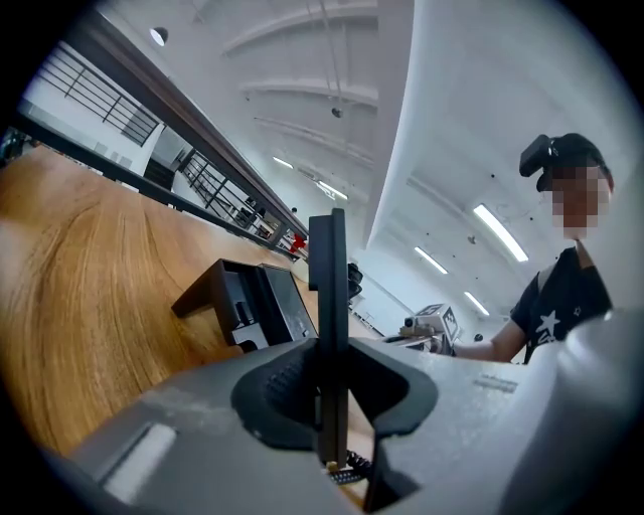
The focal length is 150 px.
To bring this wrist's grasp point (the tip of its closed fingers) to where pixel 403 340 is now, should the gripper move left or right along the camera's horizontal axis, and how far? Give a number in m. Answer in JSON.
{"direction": "right", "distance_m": 0.121}

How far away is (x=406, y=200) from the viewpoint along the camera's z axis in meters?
3.052

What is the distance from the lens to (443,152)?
1.570 m

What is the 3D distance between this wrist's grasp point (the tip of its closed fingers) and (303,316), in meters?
0.062

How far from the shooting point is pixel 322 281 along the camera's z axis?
0.097 metres

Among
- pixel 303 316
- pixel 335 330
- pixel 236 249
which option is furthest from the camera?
pixel 236 249

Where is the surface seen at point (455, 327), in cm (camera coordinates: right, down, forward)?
(24.4, 12.4, 22.2)

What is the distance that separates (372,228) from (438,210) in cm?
143.6

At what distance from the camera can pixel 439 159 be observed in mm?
1716

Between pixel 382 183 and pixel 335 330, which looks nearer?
pixel 335 330

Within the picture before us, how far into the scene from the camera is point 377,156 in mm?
1308

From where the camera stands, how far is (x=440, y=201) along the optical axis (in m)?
2.382

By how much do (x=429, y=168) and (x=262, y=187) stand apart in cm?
274.5

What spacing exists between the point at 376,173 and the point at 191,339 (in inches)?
76.64

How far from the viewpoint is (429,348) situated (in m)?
0.199

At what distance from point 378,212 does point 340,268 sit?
8.941 feet

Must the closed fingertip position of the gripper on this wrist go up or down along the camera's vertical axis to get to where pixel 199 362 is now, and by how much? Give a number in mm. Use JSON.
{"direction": "down", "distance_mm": 37}

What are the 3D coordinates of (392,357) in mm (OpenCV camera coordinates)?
(34, 48, 65)

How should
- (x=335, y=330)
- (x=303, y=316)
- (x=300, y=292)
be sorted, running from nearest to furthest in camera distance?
(x=335, y=330)
(x=303, y=316)
(x=300, y=292)

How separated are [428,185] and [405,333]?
121.09 inches

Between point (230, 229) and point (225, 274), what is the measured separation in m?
0.548

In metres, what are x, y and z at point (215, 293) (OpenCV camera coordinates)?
(-0.082, 0.024, 0.098)

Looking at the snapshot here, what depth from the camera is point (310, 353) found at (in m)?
0.088

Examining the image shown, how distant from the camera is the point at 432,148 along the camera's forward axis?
64.50 inches

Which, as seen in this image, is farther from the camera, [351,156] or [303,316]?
[351,156]

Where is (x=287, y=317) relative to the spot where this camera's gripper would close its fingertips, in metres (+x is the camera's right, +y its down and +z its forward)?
(-0.042, -0.004, 0.018)

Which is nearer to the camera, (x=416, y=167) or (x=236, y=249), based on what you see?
(x=236, y=249)
